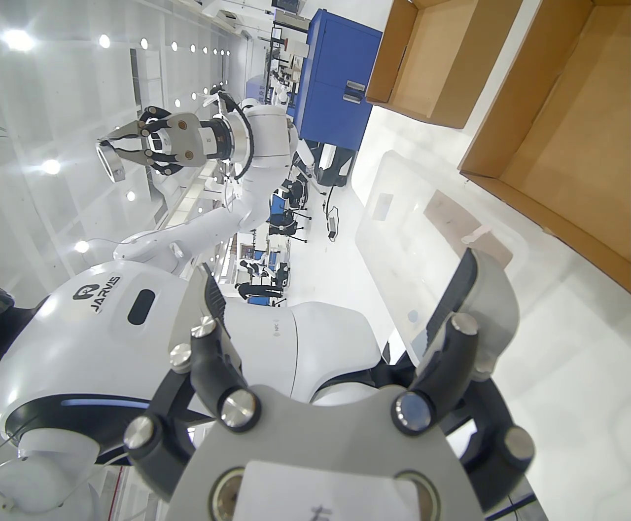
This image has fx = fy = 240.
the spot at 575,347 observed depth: 21.9 cm
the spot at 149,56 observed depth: 388.1 cm
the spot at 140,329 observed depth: 32.7 cm
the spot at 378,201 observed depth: 47.0 cm
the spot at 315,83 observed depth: 125.9 cm
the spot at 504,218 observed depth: 30.5 cm
